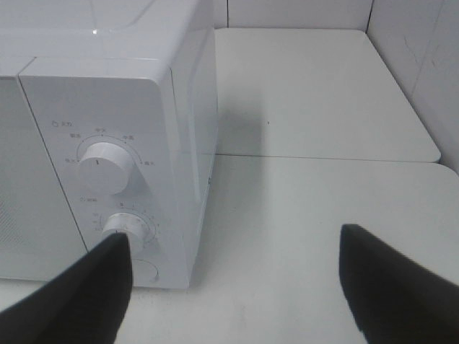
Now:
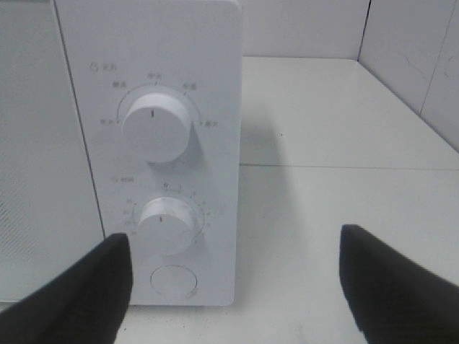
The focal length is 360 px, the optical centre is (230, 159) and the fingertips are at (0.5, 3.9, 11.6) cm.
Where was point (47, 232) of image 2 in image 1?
[39, 233]
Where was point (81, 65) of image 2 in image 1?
[46, 122]
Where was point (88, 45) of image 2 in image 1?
[48, 109]
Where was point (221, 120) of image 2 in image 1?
[156, 161]
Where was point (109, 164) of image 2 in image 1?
[76, 188]
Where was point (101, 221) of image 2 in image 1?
[77, 227]
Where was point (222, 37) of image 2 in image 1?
[147, 104]
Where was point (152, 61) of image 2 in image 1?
[97, 121]
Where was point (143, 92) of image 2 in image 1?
[93, 141]
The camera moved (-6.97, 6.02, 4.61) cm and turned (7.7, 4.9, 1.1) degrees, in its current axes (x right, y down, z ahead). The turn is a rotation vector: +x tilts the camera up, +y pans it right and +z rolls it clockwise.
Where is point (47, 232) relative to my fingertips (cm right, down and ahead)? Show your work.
In image 1: (39, 233)
Lens distortion: small
With the camera's turn undone = (39, 233) rotated by (-7.7, -4.9, -1.1) degrees = (-9, 295)
Disparity in y = 295 − 232 = 63 px
Pixels from centre = 295 − 159 = 136 px
Depth = (focal length × move down − pixels from centre × move ahead) / disparity = (360 × 6.02 − 136 × 4.61) / 63 = (2167.2 − 626.96) / 63 = 1540.24 / 63 = 24.4 cm
Right of the camera = (x − centre x) × depth / focal length = (47 − 230) × 24.4 / 360 = -12.4 cm
Down from the camera = (y − centre y) × depth / focal length = (232 − 159) × 24.4 / 360 = 4.9 cm
Offset = (right, down, depth) − fingertips = (-12.4, 4.9, 24.4) − (0.5, 3.9, 11.6) = (-12.9, 1.0, 12.8) cm
Is that point where the fingertips would close? no
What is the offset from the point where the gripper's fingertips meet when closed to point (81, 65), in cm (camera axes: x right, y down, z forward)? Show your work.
In image 1: (46, 122)
Lens distortion: small
With the camera's turn undone = (46, 122) rotated by (-7.7, -4.9, -1.1) degrees = (6, 174)
Disparity in y = 174 − 65 = 109 px
Pixels from centre = 174 − 159 = 15 px
Depth = (focal length × move down − pixels from centre × move ahead) / disparity = (360 × 6.02 − 15 × 4.61) / 109 = (2167.2 − 69.15) / 109 = 2098.05 / 109 = 19.2 cm
Right of the camera = (x − centre x) × depth / focal length = (81 − 230) × 19.2 / 360 = -7.9 cm
Down from the camera = (y − centre y) × depth / focal length = (65 − 159) × 19.2 / 360 = -5.0 cm
Offset = (right, down, depth) − fingertips = (-7.9, -5.0, 19.2) − (0.5, 3.9, 11.6) = (-8.4, -8.9, 7.6) cm
Is that point where the fingertips would close? no
